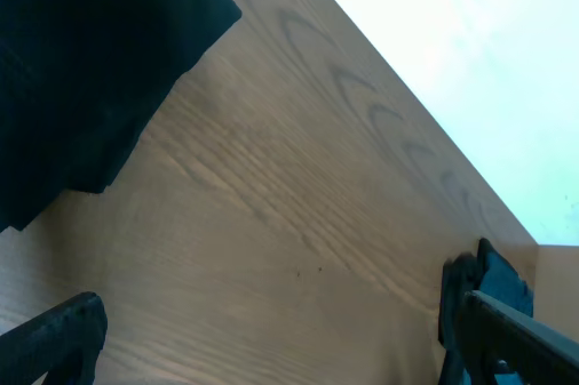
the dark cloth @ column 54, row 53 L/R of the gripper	Left.
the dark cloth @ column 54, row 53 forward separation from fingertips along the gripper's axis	7.1 inches.
